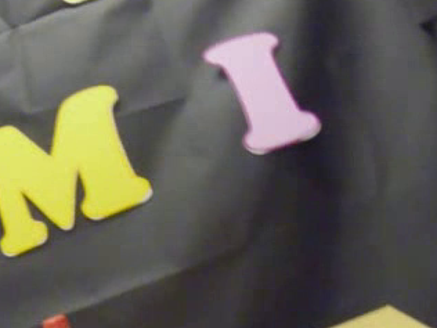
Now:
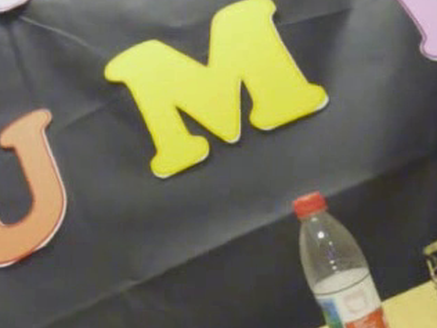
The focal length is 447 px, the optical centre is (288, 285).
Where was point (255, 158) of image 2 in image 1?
[86, 244]
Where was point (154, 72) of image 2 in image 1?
[6, 158]
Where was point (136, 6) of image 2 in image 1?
[2, 87]
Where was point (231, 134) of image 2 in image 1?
[66, 222]
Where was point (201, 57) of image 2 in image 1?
[46, 146]
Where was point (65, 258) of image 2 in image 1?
out of view
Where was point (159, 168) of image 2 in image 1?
[7, 247]
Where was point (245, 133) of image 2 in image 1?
[78, 222]
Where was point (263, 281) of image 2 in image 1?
out of view
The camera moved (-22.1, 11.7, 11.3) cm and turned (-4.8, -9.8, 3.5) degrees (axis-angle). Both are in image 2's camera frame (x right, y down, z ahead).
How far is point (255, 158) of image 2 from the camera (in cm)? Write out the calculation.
Same point in image 1: (86, 244)
Lens distortion: too large to triangulate
Depth ≈ 78.1 cm
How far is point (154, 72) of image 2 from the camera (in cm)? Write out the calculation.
Same point in image 1: (6, 158)
Lens distortion: too large to triangulate
Depth ≈ 73.9 cm
